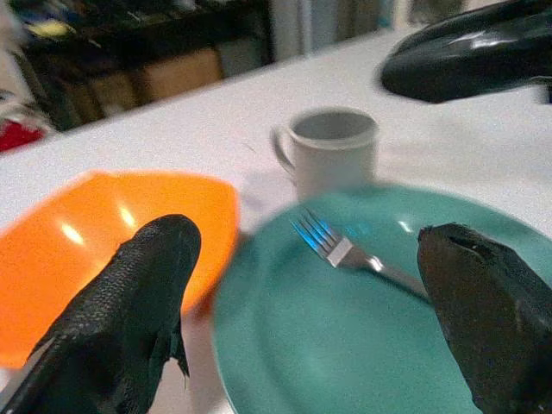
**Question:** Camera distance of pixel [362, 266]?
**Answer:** 26.1 centimetres

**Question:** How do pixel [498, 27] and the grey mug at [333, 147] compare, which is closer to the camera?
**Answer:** pixel [498, 27]

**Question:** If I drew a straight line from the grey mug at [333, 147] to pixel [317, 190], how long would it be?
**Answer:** 4.4 centimetres

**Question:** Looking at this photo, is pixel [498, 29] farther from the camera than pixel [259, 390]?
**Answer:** no

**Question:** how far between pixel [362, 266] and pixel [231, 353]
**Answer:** 11.5 centimetres

